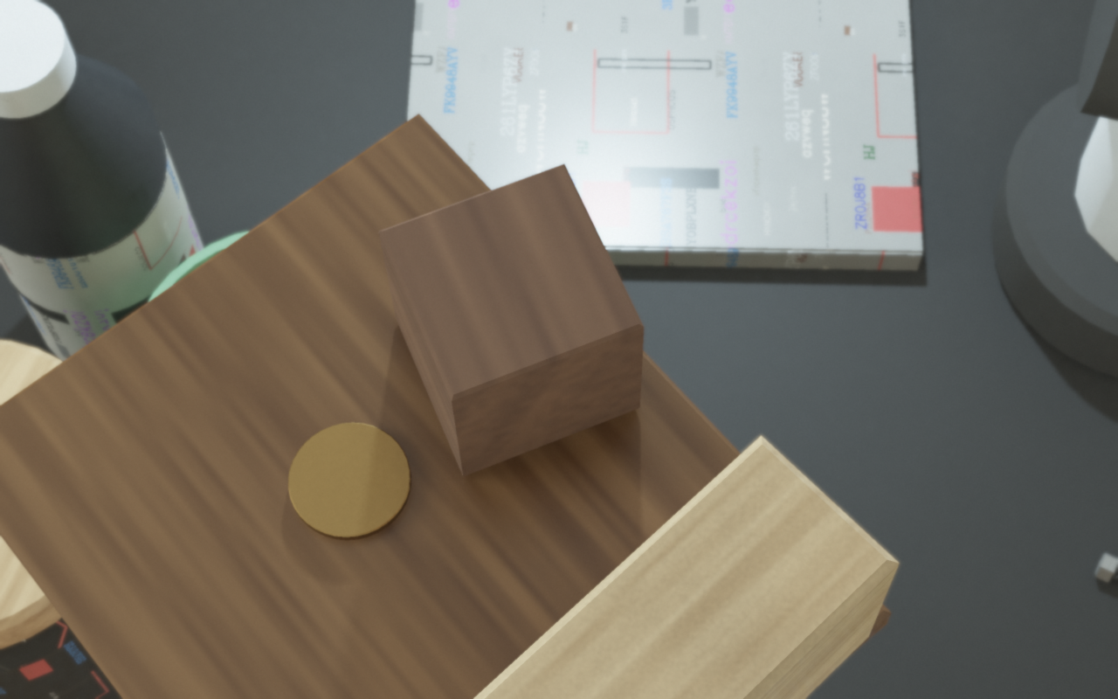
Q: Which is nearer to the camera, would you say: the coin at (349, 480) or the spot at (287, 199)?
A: the coin at (349, 480)
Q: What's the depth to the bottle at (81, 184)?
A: around 557 mm
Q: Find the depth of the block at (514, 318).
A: around 307 mm
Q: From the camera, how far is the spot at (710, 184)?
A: around 684 mm
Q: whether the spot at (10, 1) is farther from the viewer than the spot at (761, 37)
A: no
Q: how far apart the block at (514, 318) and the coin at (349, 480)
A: around 44 mm
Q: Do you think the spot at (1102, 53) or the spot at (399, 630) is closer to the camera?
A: the spot at (399, 630)
